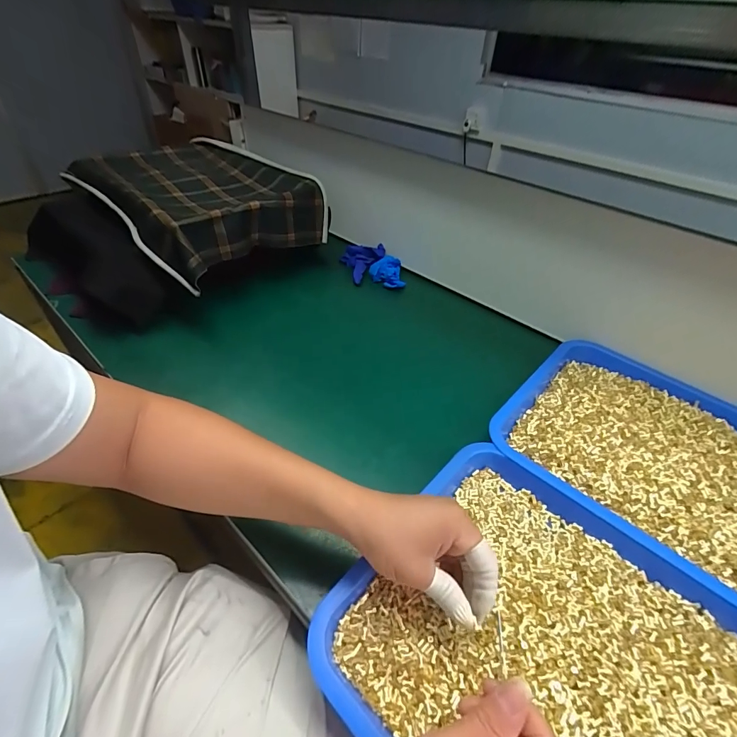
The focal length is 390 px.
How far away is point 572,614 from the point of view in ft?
1.16

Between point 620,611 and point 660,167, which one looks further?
point 660,167

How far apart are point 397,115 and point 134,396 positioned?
205.6cm

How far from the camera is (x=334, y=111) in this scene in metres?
2.34

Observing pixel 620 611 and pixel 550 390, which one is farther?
pixel 550 390

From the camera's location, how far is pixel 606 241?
77.6cm

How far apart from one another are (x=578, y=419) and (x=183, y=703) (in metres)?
0.51

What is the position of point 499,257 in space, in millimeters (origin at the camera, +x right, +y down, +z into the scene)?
(284, -241, 854)

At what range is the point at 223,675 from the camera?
1.117 ft

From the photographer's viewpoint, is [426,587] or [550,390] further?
[550,390]

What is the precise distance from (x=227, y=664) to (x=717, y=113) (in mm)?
1997

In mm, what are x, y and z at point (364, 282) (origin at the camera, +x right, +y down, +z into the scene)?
(-8, -174, 796)

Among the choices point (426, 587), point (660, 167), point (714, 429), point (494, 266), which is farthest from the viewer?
point (660, 167)

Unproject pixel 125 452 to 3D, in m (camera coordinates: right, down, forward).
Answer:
(-0.213, 0.074, 0.345)

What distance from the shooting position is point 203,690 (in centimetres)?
32.7

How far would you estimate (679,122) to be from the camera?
1.39 m

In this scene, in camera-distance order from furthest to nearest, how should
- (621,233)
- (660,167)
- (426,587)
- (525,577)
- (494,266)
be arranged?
(660,167) → (494,266) → (621,233) → (525,577) → (426,587)

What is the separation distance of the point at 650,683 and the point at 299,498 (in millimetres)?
326

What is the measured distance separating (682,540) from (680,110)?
1.65 m

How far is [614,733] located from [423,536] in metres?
0.21

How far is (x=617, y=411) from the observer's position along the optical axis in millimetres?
521

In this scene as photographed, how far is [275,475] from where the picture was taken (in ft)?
1.10

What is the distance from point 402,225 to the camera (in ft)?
2.90
